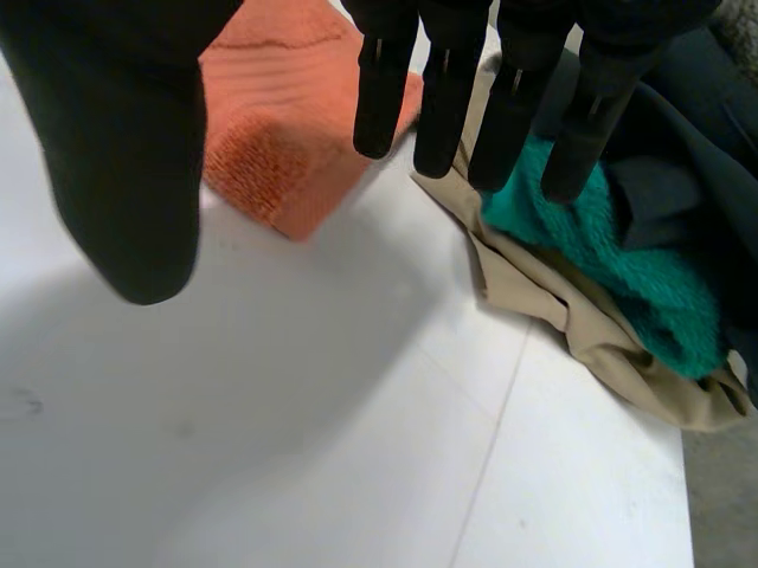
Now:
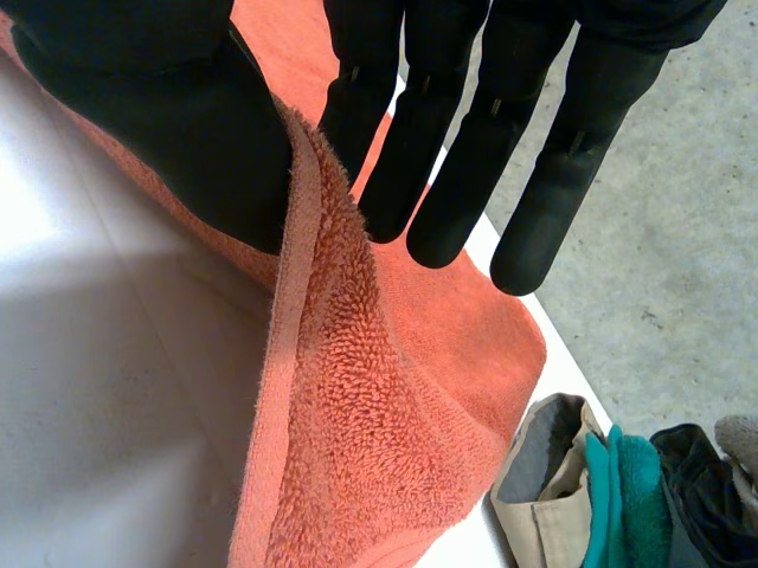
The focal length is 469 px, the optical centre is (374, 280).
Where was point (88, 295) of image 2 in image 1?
out of view
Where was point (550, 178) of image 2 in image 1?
moved
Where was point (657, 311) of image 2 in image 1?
out of view
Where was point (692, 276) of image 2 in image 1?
out of view
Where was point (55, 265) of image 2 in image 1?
out of view
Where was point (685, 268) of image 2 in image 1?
out of view
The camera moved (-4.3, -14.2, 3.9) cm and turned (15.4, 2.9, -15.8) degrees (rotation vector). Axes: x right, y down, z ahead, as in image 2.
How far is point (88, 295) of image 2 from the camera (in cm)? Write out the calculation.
In image 1: out of view, so can't triangulate
Depth by eye ≈ 15.2 cm
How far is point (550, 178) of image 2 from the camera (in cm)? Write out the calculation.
In image 1: it moved, so can't triangulate
Depth by eye ≈ 11.9 cm
